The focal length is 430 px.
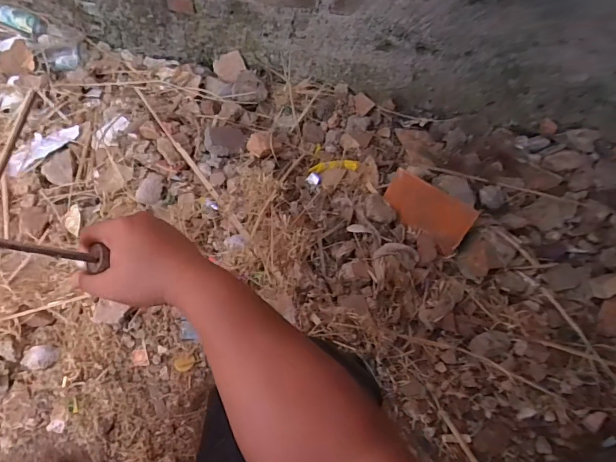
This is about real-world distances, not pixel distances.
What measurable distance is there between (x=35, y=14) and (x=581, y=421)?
1.704 metres

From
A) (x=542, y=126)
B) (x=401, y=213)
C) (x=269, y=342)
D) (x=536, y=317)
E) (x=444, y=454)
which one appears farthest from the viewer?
(x=542, y=126)

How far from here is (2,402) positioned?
76.4cm

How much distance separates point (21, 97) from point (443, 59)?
43.71 inches

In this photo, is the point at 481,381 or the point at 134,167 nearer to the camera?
the point at 481,381

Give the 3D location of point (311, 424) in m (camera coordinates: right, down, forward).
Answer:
(0.003, 0.152, 0.338)

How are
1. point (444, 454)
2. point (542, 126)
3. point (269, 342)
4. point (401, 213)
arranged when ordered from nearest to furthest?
point (269, 342)
point (444, 454)
point (401, 213)
point (542, 126)

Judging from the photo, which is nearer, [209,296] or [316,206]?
[209,296]

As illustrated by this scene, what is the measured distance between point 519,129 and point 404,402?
3.125 feet

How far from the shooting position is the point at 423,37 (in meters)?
1.107

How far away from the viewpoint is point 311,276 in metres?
0.910

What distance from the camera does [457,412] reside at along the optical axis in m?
0.838

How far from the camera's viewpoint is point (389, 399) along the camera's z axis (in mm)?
835

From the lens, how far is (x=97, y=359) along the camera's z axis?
809mm

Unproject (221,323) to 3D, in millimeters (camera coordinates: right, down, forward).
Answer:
(-76, 81, 375)

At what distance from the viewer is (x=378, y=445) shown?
33.1cm

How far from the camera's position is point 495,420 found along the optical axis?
83.0 cm

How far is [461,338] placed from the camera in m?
0.885

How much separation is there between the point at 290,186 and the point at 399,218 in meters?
0.265

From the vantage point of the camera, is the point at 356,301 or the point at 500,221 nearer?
the point at 356,301

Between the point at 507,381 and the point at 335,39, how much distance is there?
0.919 m

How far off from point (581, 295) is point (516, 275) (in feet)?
0.492

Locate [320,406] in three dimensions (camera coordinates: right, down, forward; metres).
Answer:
(0.010, 0.139, 0.339)
